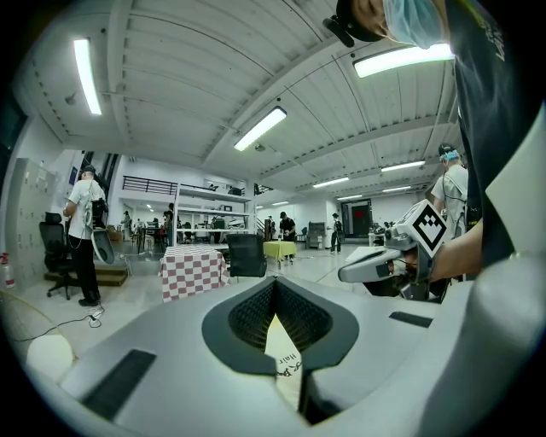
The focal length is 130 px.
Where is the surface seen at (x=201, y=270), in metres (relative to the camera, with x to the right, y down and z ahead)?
(-0.750, 0.581, 1.201)

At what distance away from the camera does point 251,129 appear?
5.801 ft

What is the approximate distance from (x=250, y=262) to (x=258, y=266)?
0.412 ft

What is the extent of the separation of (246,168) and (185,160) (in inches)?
68.13

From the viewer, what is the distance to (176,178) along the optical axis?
6.126 m

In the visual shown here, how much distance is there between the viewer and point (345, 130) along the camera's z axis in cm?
203.9

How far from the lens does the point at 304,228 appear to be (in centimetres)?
539.5

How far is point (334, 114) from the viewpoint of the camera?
1.708m

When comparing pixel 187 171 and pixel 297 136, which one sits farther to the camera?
pixel 187 171

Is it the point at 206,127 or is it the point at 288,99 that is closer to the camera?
the point at 288,99

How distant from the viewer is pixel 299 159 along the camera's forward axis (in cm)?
320.1

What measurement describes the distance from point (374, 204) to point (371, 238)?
1941 millimetres

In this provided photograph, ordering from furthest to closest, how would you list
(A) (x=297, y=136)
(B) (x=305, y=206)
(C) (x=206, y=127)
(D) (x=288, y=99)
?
(B) (x=305, y=206), (A) (x=297, y=136), (C) (x=206, y=127), (D) (x=288, y=99)

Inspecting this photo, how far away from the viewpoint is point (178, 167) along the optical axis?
20.125ft

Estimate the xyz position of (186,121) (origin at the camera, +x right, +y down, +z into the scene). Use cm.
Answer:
(-153.5, -167.4, 173.2)

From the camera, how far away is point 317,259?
3799mm

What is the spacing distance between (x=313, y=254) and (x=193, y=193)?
424.8 cm

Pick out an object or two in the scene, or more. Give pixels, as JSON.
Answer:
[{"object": "bag", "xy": [287, 358]}]
